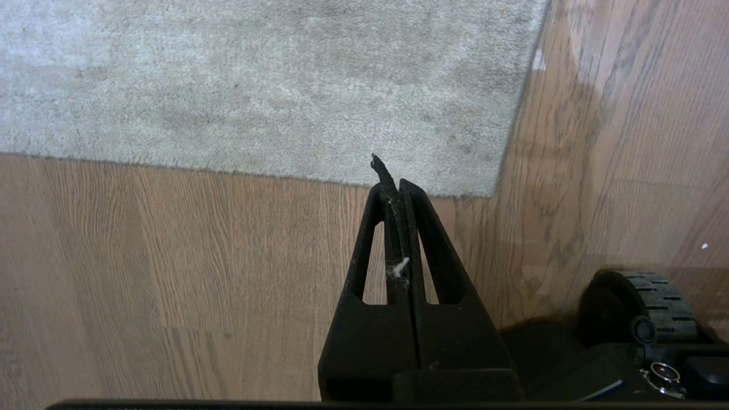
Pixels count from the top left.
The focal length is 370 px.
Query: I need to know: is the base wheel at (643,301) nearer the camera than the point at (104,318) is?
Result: yes
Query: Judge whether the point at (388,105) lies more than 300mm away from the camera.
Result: yes
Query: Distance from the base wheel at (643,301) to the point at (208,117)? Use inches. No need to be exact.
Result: Around 22in, point to point.
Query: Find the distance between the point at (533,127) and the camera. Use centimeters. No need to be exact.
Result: Around 46cm.
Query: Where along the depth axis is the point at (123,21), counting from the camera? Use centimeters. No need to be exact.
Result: About 42cm from the camera.
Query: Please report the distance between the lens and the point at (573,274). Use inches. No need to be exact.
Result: 21in or so.
